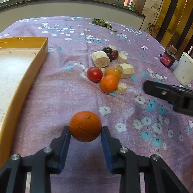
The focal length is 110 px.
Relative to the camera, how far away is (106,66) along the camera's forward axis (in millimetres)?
257

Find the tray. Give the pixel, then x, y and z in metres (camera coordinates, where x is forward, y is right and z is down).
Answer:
[18,77], at (0.180, -0.156, -0.041)

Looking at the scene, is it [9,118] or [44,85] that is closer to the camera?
[9,118]

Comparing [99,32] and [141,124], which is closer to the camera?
[141,124]

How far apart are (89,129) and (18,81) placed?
0.173m

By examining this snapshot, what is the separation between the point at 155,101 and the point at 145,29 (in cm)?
148.2

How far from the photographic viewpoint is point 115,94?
8.22 inches

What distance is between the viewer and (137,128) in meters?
0.175

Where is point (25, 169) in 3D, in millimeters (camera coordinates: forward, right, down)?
(55, -51, 54)

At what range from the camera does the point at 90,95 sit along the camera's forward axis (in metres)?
0.195

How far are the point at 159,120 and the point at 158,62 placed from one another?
0.273 meters

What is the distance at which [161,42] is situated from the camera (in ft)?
3.816

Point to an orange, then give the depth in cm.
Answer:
(85, 126), 10.2 cm

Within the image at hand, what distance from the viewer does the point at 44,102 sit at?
16.6 centimetres

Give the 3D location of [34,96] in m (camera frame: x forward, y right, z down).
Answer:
(0.167, -0.106, -0.001)

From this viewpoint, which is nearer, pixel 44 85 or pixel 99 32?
pixel 44 85

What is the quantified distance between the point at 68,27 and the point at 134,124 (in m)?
0.440

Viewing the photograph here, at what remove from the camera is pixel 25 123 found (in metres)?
0.135

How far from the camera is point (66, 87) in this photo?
0.635 feet
